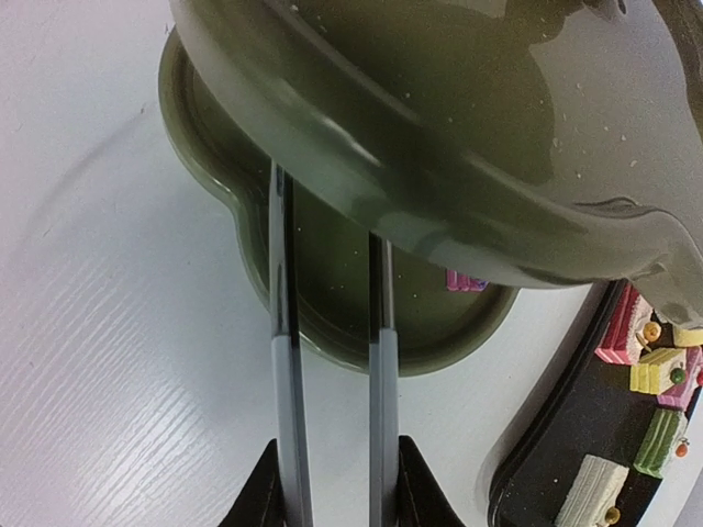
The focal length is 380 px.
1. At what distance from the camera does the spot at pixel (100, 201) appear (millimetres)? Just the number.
155
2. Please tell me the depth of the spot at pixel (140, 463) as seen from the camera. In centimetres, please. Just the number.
15.0
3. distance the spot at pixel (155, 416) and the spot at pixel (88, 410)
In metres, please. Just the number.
0.035
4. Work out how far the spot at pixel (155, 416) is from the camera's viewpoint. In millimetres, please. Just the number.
155
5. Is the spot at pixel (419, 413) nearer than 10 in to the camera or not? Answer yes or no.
yes
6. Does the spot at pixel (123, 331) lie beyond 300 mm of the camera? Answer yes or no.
no
